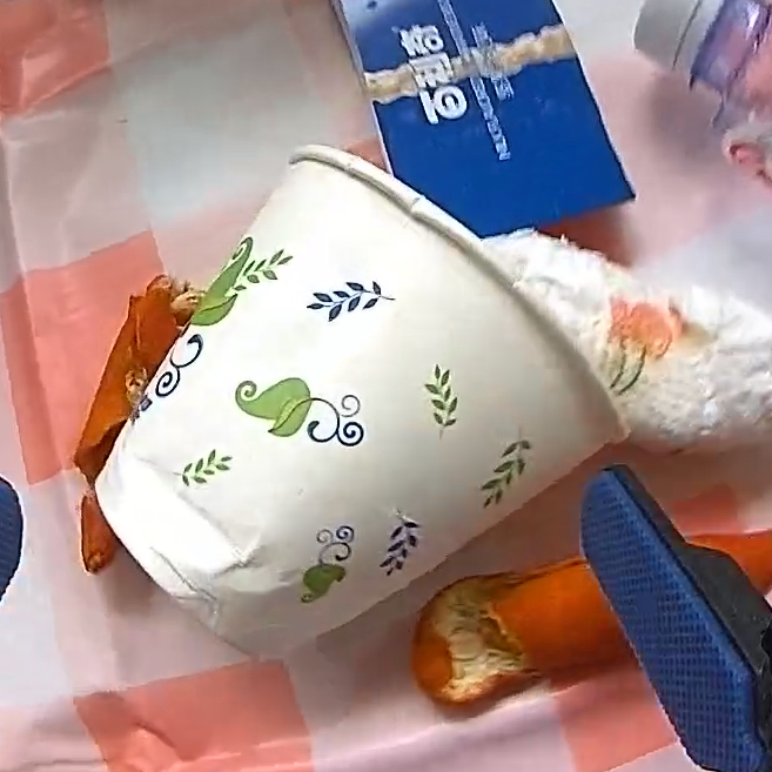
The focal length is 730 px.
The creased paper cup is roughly 8 cm across.
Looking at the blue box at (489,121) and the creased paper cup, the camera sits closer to the creased paper cup.
